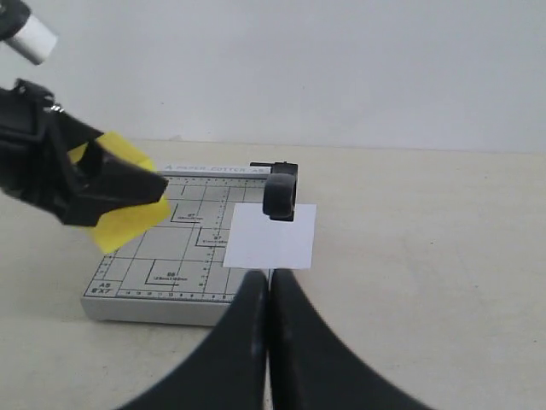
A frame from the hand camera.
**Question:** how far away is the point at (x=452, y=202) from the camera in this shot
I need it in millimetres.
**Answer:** The point at (x=452, y=202) appears at a camera distance of 570mm.

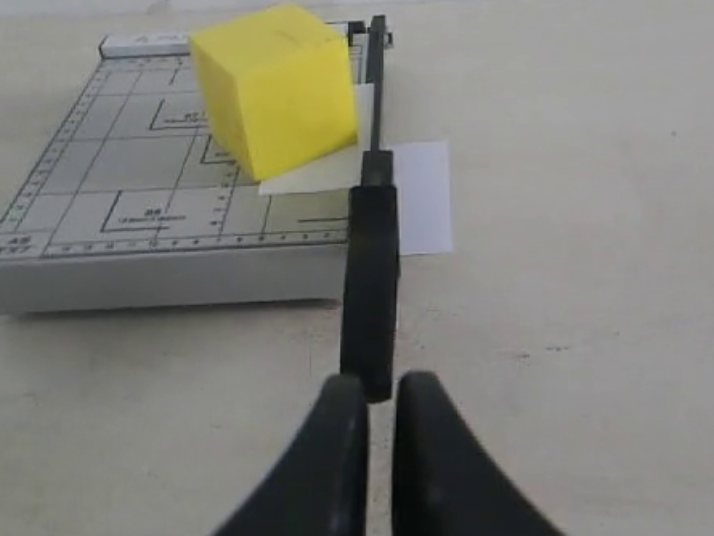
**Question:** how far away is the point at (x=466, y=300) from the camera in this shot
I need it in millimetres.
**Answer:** The point at (x=466, y=300) appears at a camera distance of 379mm.

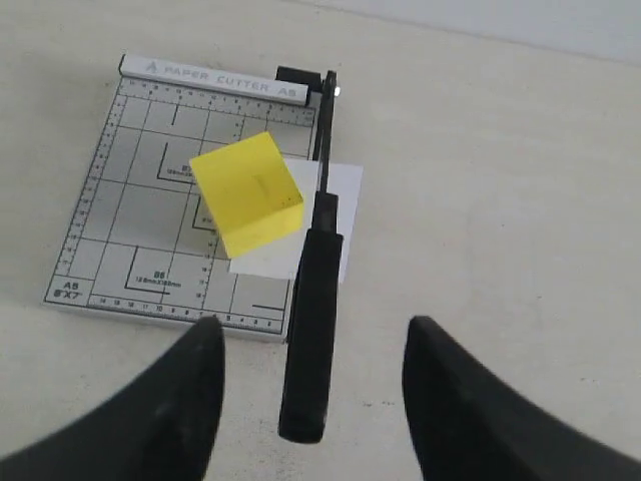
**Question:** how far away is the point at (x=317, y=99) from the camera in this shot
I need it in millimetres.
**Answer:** The point at (x=317, y=99) appears at a camera distance of 447mm.

